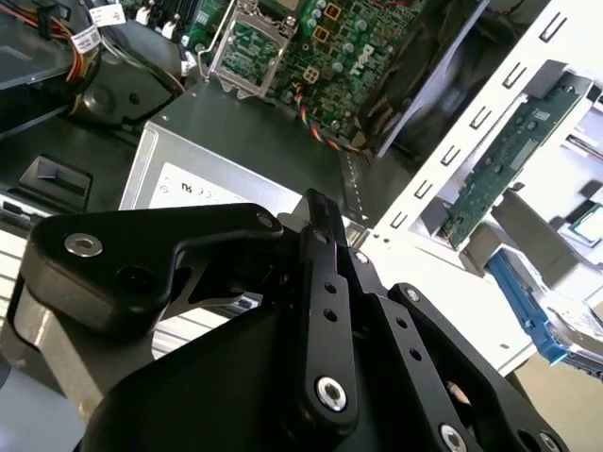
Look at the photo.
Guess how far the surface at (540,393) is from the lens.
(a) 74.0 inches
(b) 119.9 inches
(a)
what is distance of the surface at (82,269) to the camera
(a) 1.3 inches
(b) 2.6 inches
(b)
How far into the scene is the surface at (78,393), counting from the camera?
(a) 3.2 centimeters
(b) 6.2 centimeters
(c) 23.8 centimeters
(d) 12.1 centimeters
(b)
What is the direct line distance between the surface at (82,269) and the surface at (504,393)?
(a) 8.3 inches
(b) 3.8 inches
(b)
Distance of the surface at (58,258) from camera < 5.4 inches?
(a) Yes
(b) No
(a)
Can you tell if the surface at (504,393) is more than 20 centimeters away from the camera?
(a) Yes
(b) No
(b)
